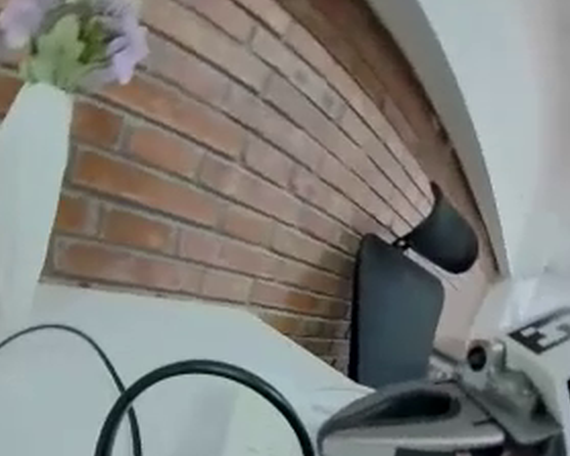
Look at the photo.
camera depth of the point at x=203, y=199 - 503 mm.
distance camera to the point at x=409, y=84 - 827 mm.
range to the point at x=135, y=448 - 147 mm.
